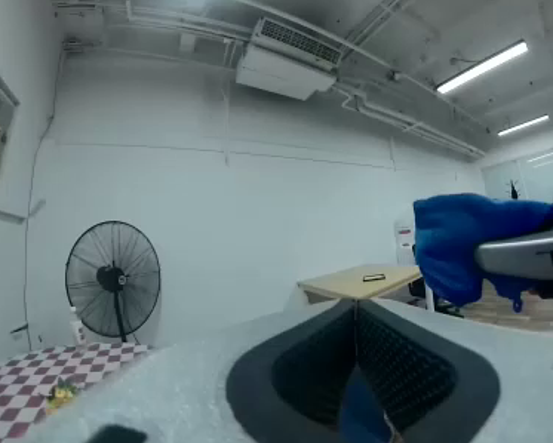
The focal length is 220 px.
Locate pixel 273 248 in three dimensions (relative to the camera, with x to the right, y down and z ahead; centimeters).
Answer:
(-3.5, 28.1, 243.9)

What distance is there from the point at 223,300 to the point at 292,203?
48.39 inches

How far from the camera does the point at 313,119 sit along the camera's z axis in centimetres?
277.3

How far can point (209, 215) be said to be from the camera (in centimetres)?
222.3

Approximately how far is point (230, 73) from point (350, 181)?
205.1 cm

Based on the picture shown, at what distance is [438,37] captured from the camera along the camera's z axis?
6.262ft

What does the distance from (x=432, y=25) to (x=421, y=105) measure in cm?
173.6

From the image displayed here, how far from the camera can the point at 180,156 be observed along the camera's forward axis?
7.014 feet

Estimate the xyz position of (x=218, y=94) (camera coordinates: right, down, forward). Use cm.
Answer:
(-70.3, -134.9, 229.8)

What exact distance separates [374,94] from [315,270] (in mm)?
2552

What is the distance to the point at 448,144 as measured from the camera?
3.667 metres

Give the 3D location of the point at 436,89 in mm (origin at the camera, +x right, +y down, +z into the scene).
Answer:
(2146, -1868, 2226)

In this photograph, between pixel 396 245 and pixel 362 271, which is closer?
pixel 362 271

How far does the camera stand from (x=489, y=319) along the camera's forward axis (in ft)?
5.604

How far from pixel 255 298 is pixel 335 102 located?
2.812 m

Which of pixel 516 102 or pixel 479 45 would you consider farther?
pixel 516 102

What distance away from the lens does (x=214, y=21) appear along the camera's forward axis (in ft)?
5.352

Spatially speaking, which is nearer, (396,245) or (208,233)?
(208,233)

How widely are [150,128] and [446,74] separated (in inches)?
179.73

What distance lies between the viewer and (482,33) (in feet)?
5.123

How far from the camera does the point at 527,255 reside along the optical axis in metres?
0.089
